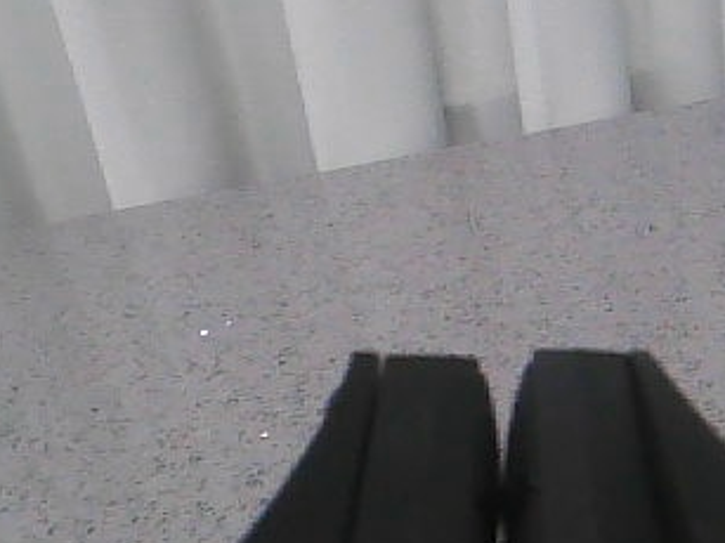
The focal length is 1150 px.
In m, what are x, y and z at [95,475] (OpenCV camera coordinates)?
(-0.103, 0.079, 0.484)

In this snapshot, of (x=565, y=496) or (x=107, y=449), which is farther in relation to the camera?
(x=107, y=449)

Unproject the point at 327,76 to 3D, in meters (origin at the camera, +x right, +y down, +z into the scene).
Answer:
(-0.022, -0.119, 0.709)

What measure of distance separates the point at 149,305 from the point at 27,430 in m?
0.10

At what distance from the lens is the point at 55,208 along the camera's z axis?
785 mm

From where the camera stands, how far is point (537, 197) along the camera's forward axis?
0.63 meters

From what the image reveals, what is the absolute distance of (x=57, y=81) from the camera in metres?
0.74

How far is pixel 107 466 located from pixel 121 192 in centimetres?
29.4

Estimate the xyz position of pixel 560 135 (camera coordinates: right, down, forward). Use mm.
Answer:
(122, -83, 702)

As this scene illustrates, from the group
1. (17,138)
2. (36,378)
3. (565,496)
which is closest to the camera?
(565,496)

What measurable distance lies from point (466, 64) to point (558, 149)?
0.323ft

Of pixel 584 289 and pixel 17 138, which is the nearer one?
pixel 584 289

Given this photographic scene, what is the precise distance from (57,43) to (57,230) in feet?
0.37

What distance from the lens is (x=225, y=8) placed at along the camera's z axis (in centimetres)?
73.0

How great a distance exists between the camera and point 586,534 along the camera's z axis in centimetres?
8.9

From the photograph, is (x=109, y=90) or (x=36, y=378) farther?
(x=109, y=90)

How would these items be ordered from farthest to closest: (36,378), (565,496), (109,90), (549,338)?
(109,90) > (36,378) > (549,338) > (565,496)

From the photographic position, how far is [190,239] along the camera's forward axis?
684 millimetres

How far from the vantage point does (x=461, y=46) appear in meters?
0.73

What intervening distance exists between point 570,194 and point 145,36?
27.9 centimetres

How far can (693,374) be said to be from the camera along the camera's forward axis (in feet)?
1.46

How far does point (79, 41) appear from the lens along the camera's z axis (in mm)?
704

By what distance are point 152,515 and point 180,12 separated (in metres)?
0.37
